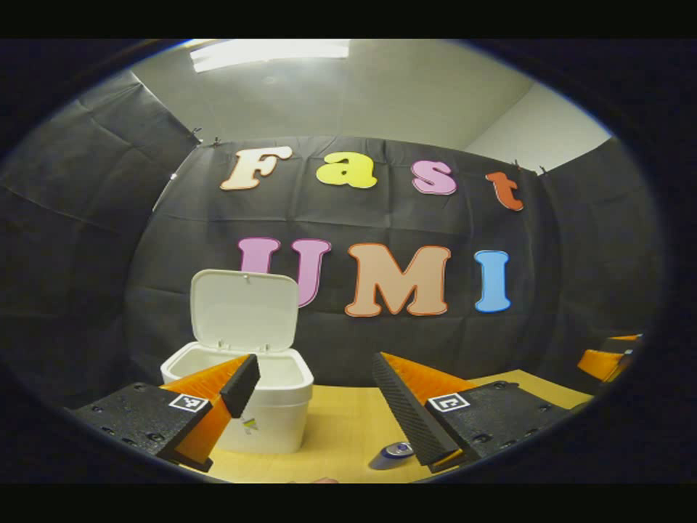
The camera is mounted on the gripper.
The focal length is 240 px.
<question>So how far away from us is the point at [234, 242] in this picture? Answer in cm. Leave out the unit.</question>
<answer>75.6</answer>
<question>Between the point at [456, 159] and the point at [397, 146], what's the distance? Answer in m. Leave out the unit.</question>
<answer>0.269</answer>
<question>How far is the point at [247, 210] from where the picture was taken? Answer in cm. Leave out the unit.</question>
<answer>78.0</answer>
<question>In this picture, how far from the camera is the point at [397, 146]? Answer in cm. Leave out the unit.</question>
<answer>86.5</answer>
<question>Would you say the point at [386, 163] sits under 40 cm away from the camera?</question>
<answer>no</answer>
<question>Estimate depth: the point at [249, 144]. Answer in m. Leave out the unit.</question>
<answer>0.881</answer>
